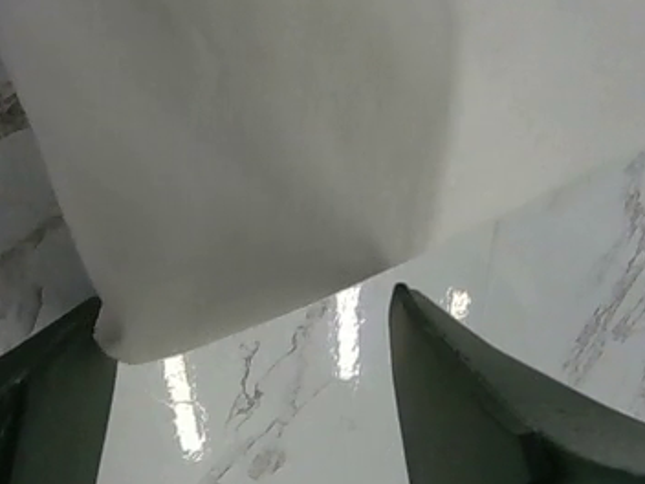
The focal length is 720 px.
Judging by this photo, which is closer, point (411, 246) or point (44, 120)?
point (44, 120)

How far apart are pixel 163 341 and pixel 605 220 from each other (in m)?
0.155

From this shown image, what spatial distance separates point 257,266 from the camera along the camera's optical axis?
166mm

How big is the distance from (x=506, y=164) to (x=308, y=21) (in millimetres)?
78

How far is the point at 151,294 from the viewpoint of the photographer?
154 millimetres

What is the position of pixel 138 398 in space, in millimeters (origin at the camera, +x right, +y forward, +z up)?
(-44, 168, -37)

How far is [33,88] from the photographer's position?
4.54 inches

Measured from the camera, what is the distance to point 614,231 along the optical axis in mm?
249

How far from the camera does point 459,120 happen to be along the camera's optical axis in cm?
17.4

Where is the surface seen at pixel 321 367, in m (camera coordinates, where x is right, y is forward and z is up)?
(-0.001, 0.201, -0.035)

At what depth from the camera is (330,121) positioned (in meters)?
0.154

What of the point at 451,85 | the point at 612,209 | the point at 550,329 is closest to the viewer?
the point at 451,85

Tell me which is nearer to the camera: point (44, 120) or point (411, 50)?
point (44, 120)

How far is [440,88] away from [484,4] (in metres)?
0.020

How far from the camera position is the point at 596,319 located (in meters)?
0.279

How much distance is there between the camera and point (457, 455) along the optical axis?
101mm

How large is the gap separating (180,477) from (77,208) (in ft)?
0.308

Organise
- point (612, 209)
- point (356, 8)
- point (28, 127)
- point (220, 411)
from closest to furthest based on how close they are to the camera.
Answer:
point (28, 127) → point (356, 8) → point (220, 411) → point (612, 209)

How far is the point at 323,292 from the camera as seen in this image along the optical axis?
0.585ft

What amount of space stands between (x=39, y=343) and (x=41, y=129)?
0.037 metres

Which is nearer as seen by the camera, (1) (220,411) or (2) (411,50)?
(2) (411,50)

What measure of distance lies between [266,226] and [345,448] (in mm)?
100

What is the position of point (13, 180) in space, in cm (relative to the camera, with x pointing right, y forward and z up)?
(-5.4, 12.2, 1.1)
